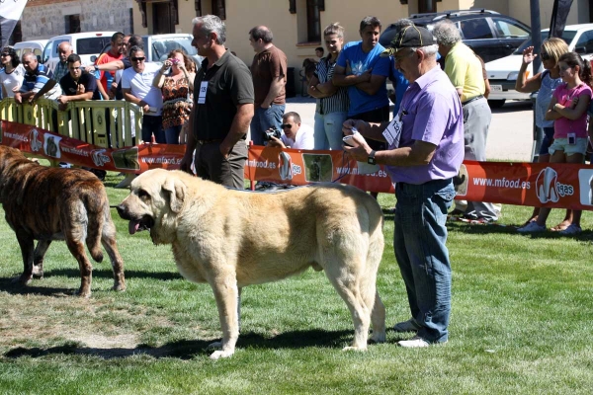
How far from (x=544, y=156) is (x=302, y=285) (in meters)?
4.17

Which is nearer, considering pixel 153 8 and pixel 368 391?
pixel 368 391

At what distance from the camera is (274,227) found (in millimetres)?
5949

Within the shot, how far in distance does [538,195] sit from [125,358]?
571 centimetres

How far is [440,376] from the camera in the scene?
5270 millimetres

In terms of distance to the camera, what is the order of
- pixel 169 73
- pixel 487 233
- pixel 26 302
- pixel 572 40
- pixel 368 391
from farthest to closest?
pixel 572 40, pixel 169 73, pixel 487 233, pixel 26 302, pixel 368 391

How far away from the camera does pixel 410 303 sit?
6.37 m

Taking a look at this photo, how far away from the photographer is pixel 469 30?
24469mm

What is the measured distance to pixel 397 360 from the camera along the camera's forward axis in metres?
5.62

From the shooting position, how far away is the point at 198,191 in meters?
6.04

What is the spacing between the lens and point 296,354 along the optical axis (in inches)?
233

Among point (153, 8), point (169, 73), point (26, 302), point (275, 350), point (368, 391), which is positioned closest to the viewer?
point (368, 391)

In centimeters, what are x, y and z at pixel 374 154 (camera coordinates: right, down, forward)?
(50, -27, 564)

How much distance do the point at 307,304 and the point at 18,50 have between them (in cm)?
2799

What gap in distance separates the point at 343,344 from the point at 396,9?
2481cm

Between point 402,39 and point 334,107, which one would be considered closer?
point 402,39

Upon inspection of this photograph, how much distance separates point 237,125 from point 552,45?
15.4ft

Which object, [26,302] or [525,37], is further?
[525,37]

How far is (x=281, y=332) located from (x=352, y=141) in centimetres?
176

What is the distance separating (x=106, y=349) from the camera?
20.9 ft

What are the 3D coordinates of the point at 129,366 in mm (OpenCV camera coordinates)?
(-1090, 1110, 5785)

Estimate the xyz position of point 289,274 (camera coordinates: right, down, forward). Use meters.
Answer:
(-0.05, 0.53, 6.07)

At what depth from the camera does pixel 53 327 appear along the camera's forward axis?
22.8 ft
